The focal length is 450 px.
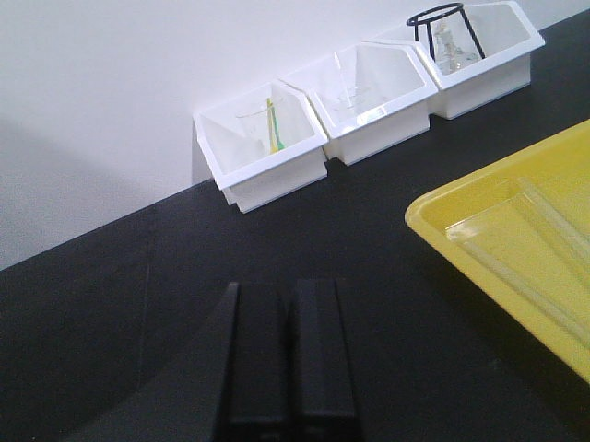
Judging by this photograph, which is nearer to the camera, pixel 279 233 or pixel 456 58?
pixel 279 233

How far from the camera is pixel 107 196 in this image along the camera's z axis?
776mm

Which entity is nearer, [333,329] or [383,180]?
[333,329]

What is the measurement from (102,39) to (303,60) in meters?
0.319

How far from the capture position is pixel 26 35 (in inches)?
26.26

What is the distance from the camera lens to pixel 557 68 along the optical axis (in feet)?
2.156

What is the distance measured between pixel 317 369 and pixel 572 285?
0.301 m

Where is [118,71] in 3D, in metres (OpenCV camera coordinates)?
(-0.261, -0.204, 0.713)

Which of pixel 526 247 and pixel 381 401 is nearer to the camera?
pixel 381 401

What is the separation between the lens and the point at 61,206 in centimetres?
76.4

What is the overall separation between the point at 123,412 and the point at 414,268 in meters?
0.349

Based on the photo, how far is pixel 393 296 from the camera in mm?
366

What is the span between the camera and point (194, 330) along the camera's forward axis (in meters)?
0.428

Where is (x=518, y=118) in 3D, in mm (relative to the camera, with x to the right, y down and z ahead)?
(288, -103, 565)

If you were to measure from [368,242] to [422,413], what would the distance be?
1.250 ft

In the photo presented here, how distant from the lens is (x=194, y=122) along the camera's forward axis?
0.761 meters

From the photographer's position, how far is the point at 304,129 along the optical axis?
61.6 cm

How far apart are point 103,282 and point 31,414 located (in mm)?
207

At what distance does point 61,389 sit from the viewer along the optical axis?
0.421 metres

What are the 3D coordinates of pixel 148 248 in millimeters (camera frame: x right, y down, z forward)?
(-190, 65, 634)

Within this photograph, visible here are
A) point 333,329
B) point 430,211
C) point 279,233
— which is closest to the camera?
point 333,329

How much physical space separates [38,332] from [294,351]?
546 mm

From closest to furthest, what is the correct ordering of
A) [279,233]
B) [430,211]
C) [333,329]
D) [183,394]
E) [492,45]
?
[183,394], [333,329], [430,211], [279,233], [492,45]
